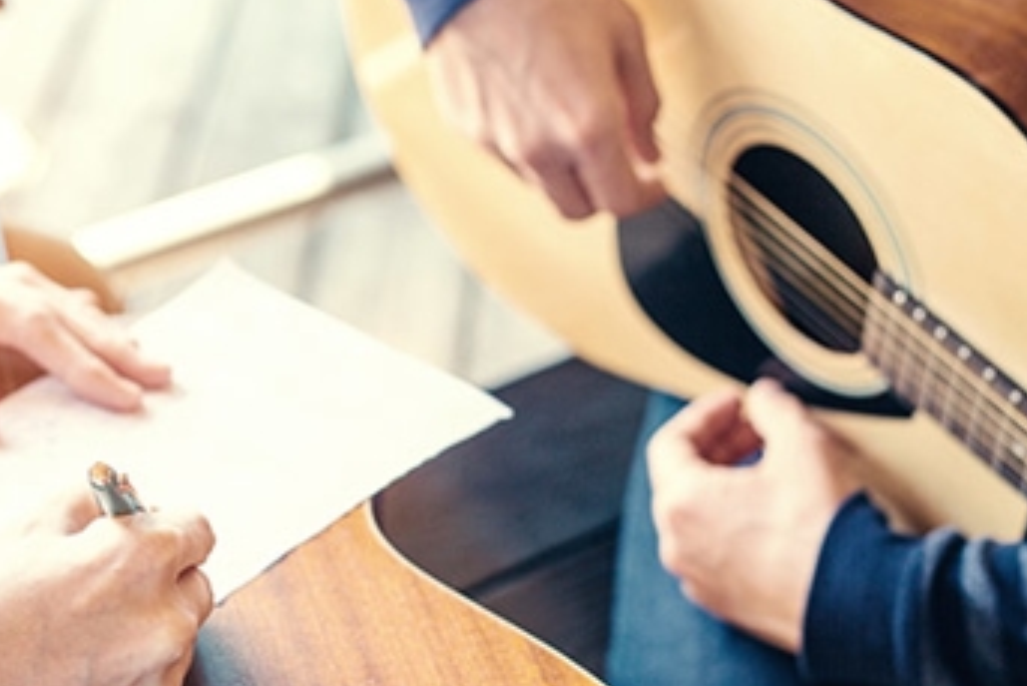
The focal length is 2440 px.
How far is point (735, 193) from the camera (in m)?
1.118
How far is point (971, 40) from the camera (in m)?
0.972
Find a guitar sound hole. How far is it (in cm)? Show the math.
Pixel: (803, 247)
Edge pixels: (753, 148), (854, 351)
Apparent span = sqrt((854 - 753)^2 + (351 - 148)^2) = 227 px
True span ≈ 10.2 cm
Distance from the camera = focal length * true span / apparent span = 2440 * 10.2 / 227 = 109.6 cm
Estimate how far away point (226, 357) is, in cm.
100.1
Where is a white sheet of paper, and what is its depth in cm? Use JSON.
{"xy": [214, 432], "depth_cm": 96.1}
